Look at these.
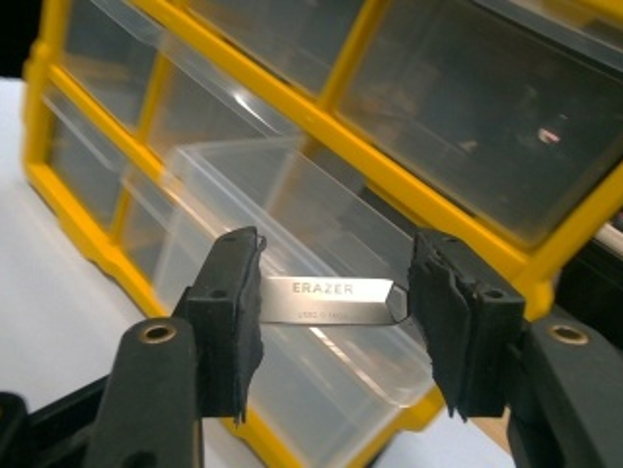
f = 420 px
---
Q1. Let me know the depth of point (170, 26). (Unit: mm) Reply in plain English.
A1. About 251 mm.

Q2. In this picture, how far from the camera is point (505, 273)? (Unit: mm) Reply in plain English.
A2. Looks like 175 mm.

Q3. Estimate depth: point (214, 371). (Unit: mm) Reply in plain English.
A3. Estimated at 74 mm.

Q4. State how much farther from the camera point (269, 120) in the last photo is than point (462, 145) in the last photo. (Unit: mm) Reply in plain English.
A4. 41 mm more distance.

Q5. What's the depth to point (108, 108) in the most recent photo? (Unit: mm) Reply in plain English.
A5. Point (108, 108) in the most recent photo sits about 309 mm away.

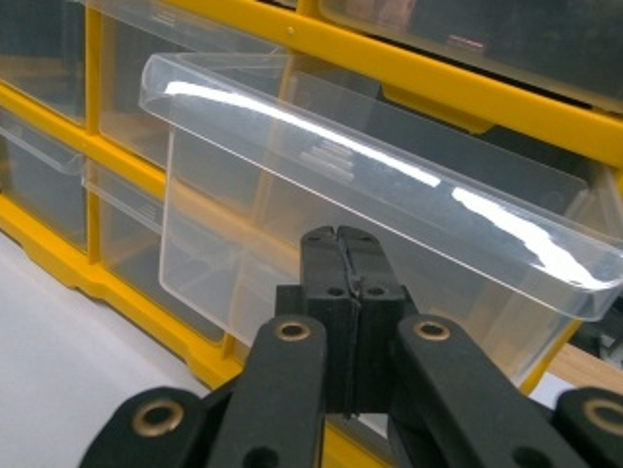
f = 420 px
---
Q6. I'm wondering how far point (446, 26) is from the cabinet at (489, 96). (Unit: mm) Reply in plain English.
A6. I get 28 mm.

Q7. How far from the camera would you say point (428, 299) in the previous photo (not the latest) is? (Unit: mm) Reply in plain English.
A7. The camera is 93 mm from point (428, 299) in the previous photo (not the latest).

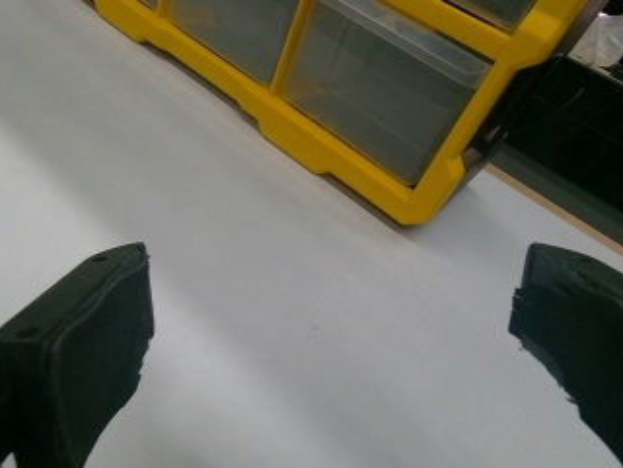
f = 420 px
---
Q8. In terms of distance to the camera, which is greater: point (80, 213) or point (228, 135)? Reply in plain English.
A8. Point (228, 135) is more distant.

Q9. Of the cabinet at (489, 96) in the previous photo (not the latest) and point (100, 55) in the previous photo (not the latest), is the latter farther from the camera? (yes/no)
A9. yes

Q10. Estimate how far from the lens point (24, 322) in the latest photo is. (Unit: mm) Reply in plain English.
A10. Around 61 mm.

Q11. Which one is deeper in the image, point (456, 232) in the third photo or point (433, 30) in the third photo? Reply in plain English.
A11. point (456, 232) in the third photo

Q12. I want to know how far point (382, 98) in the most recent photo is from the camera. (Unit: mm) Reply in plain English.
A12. Estimated at 247 mm.

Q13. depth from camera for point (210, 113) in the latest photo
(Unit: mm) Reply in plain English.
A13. The camera is 288 mm from point (210, 113) in the latest photo.

